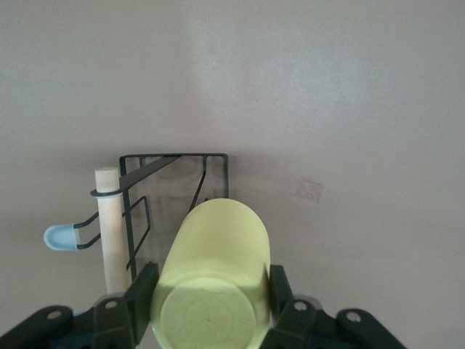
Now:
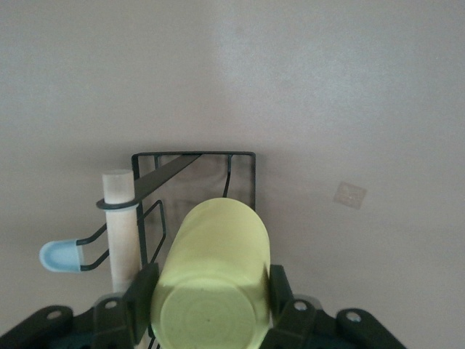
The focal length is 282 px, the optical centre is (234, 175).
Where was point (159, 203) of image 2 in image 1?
[144, 198]
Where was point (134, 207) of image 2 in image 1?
[120, 195]
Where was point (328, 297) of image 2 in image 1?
[293, 279]
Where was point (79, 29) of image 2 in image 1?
[72, 47]
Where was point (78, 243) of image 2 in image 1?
[75, 226]
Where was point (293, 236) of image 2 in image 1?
hidden
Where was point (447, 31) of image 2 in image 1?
[384, 52]
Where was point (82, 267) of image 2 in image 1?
[78, 246]
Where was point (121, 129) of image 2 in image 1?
[110, 134]
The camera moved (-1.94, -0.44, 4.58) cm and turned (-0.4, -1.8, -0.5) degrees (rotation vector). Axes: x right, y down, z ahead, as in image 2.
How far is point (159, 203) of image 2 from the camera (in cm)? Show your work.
Same point in image 1: (144, 198)
Lens distortion: small
Without the rotation = (144, 198) rotated by (0.4, 1.8, 0.5) degrees = (154, 195)
Disparity in y = 195 - 203 = -8 px, too small to triangulate
Depth by eye ~ 31.3 cm
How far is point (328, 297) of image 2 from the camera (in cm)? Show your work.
Same point in image 1: (293, 279)
Lens distortion: small
Without the rotation = (293, 279) rotated by (0.4, 1.8, 0.5) degrees = (301, 278)
Disparity in x = 301 - 328 = -27 px
Pixels from centre = 301 - 234 = 67 px
Depth = (focal length * move right - pixels from centre * move ahead) / disparity = (282 * (-1.94) - 67 * 4.58) / (-27) = (-547.08 - 306.86) / (-27) = -853.94 / (-27) = 31.6 cm
